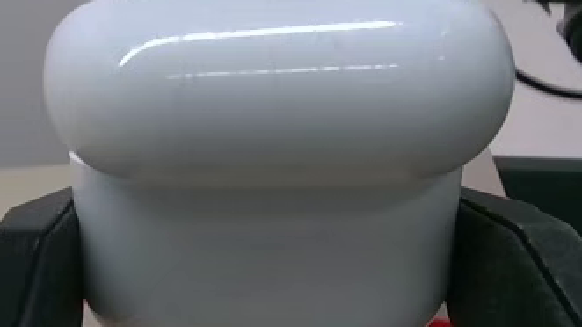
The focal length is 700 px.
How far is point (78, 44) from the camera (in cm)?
7.5
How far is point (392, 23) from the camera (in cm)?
7.4
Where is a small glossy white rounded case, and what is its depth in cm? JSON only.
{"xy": [269, 145], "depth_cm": 7.4}
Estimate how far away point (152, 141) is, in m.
0.074
